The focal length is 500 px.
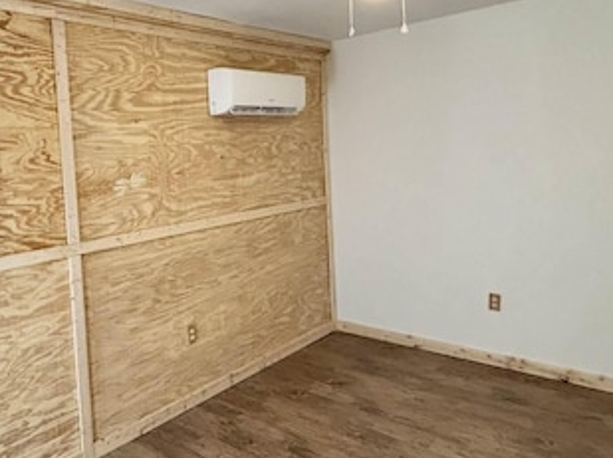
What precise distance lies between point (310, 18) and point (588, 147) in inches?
72.7

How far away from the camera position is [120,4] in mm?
2409

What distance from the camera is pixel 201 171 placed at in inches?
123

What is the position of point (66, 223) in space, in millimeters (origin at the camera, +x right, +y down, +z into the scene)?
(-1198, -32, 2326)

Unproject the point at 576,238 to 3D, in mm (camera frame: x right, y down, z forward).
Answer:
(1583, 34, 3439)

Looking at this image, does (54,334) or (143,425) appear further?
(143,425)

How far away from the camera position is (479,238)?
12.3 ft

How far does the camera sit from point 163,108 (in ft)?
9.20

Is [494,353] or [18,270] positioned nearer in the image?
[18,270]

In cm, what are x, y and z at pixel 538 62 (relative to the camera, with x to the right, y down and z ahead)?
(139, -106, 337)

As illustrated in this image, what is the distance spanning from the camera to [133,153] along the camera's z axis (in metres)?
2.66

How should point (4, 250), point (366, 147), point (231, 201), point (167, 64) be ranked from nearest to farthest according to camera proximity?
1. point (4, 250)
2. point (167, 64)
3. point (231, 201)
4. point (366, 147)

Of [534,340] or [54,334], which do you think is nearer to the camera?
[54,334]

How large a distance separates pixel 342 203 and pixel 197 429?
2.16m

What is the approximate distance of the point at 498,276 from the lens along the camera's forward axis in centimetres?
372

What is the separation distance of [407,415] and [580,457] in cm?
80

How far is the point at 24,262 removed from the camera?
215 cm

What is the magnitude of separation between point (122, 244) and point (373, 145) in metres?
2.22

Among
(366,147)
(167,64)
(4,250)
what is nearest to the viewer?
(4,250)

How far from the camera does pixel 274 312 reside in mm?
3795

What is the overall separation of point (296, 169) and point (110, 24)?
1866 millimetres

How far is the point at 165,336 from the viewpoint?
2927 millimetres

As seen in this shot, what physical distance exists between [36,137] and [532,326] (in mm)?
3234
